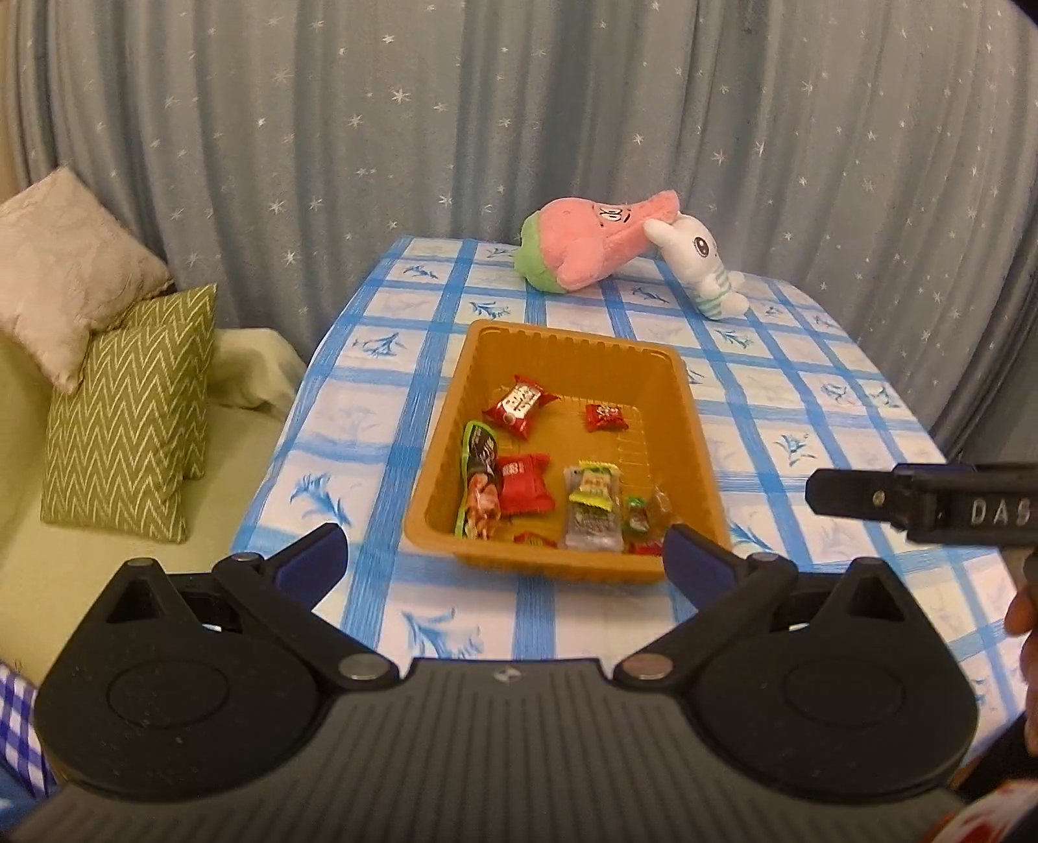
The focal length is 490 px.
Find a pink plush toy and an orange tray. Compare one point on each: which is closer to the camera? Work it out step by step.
Pink plush toy: pixel (575, 241), depth ≈ 61.7 cm
Orange tray: pixel (665, 454), depth ≈ 41.5 cm
Comparison: 41.5 < 61.7
Closer: orange tray
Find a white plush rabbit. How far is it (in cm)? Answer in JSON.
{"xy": [686, 244], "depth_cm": 60.0}
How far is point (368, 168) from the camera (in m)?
0.800
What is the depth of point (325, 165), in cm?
79.3
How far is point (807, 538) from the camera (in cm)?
37.4
